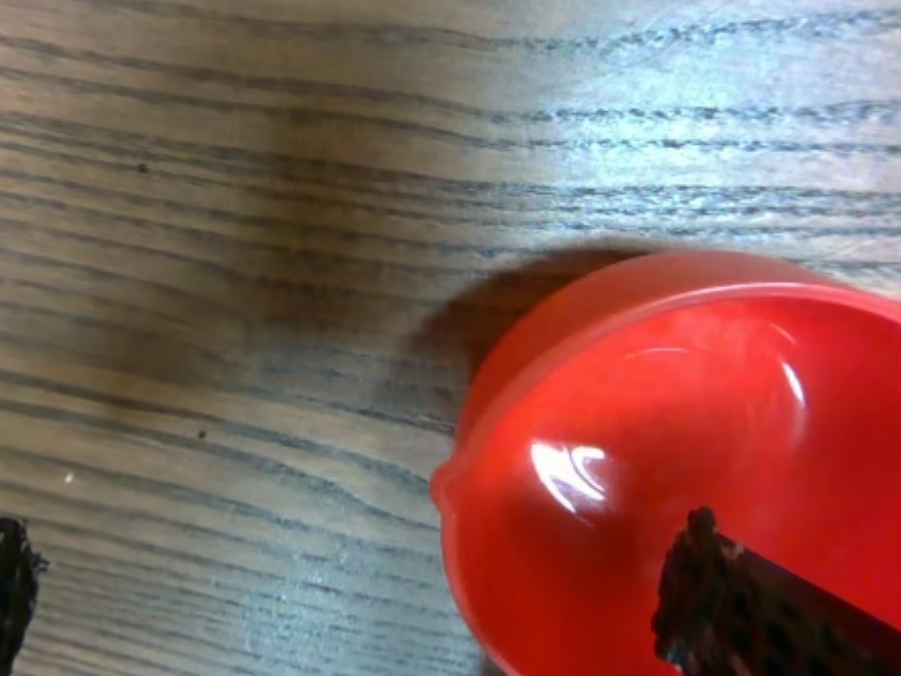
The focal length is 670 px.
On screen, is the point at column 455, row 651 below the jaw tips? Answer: Yes.
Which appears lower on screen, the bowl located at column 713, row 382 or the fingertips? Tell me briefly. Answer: In the image, the fingertips appear lower than the bowl located at column 713, row 382.
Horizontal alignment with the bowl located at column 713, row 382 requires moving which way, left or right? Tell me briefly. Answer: right
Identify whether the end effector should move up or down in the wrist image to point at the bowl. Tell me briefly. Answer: Up.
